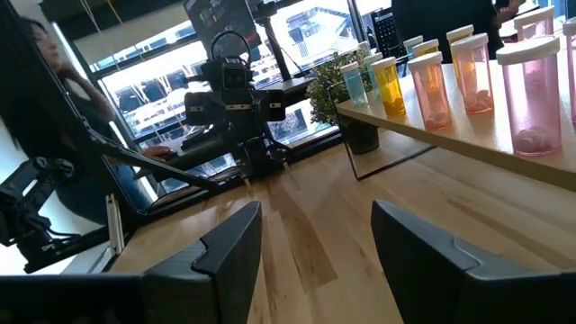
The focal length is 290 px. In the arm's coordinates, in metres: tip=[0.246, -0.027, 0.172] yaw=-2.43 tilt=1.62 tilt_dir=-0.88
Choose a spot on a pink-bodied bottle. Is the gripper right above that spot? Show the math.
Pink-bodied bottle: pixel (535, 22)
Going straight down, the gripper lands: below the image
Gap right in the image ≈ 0.206 m
Gap up in the image ≈ 0.162 m
Image right, in the arm's axes = (cos(yaw), sin(yaw)) = (cos(-2.43), sin(-2.43)) = (-0.757, -0.653)
Image up, in the arm's axes = (-sin(yaw), cos(yaw)) = (0.653, -0.757)
Move = gap right * image right + gap up * image up = 0.206 * (-0.757, -0.653) + 0.162 * (0.653, -0.757) = (-0.050, -0.257) m
Goal = tip + move = (0.246, -0.027) + (-0.050, -0.257) = (0.196, -0.284) m
Length of the move = sqrt((-0.050)^2 + (-0.257)^2) = 0.262 m
Lined up (within 0.02 m)? 0.262 >= 0.02, so no
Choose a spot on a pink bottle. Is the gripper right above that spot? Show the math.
Pink bottle: pixel (526, 58)
Going straight down, the gripper lands: below the image
Gap right in the image ≈ 0.132 m
Gap up in the image ≈ 0.071 m
Image right, in the arm's axes = (cos(yaw), sin(yaw)) = (cos(-2.43), sin(-2.43)) = (-0.757, -0.653)
Image up, in the arm's axes = (-sin(yaw), cos(yaw)) = (0.653, -0.757)
Move = gap right * image right + gap up * image up = 0.132 * (-0.757, -0.653) + 0.071 * (0.653, -0.757) = (-0.054, -0.140) m
Goal = tip + move = (0.246, -0.027) + (-0.054, -0.140) = (0.192, -0.167) m
Length of the move = sqrt((-0.054)^2 + (-0.140)^2) = 0.150 m
Lined up (within 0.02 m)? 0.150 >= 0.02, so no
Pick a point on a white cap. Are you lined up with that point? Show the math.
White cap: pixel (428, 59)
Going straight down, the gripper lands: below the image
Gap right in the image ≈ 0.114 m
Gap up in the image ≈ 0.152 m
Image right, in the arm's axes = (cos(yaw), sin(yaw)) = (cos(-2.43), sin(-2.43)) = (-0.757, -0.653)
Image up, in the arm's axes = (-sin(yaw), cos(yaw)) = (0.653, -0.757)
Move = gap right * image right + gap up * image up = 0.114 * (-0.757, -0.653) + 0.152 * (0.653, -0.757) = (0.013, -0.190) m
Goal = tip + move = (0.246, -0.027) + (0.013, -0.190) = (0.259, -0.217) m
Length of the move = sqrt(0.013^2 + (-0.190)^2) = 0.190 m
Lined up (within 0.02 m)? 0.190 >= 0.02, so no
